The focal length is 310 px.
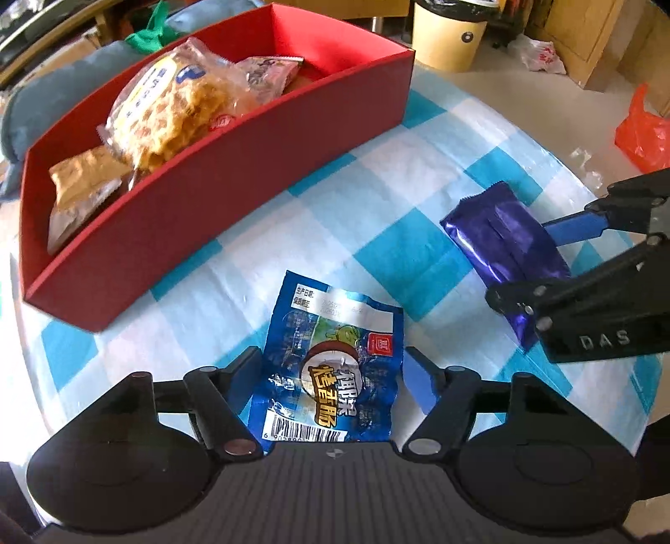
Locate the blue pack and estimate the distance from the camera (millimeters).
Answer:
(331, 368), 137 millimeters

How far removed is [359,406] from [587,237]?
17.2 centimetres

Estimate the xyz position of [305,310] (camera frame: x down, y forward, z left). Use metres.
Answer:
(0.013, 0.148, 0.014)

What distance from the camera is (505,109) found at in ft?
2.276

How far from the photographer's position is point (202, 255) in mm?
181

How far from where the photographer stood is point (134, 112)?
14.6cm

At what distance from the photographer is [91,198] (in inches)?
5.58

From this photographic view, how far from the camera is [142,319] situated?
6.50 inches

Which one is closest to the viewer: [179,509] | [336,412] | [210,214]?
[179,509]

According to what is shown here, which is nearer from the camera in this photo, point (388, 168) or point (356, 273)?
point (356, 273)

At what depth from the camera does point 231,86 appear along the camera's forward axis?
0.151 metres

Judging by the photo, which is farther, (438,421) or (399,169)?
(399,169)

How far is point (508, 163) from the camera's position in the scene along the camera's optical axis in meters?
0.216

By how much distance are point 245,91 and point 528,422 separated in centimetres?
21.1

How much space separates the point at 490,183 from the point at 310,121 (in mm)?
139

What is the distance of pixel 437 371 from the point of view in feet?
0.343

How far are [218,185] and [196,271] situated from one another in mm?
55

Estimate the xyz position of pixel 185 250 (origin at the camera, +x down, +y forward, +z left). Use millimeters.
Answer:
(-19, 173, 91)
